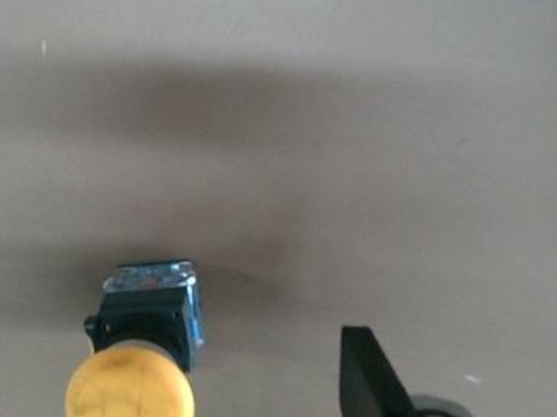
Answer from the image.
Prompt: To line the tool tip up with the yellow button, do you move up or down in the image? Tell me briefly.
Response: Should be down.

Prompt: Give the along-axis distance from the fingertip plane to the yellow button. Use centimetres. Tell me briefly.
Response: About 1.0 cm.

Prompt: How far must the arm move sideways so the gripper is aligned with the yellow button? Use centimetres. Tell me briefly.
Response: Close to 1.4 cm left.

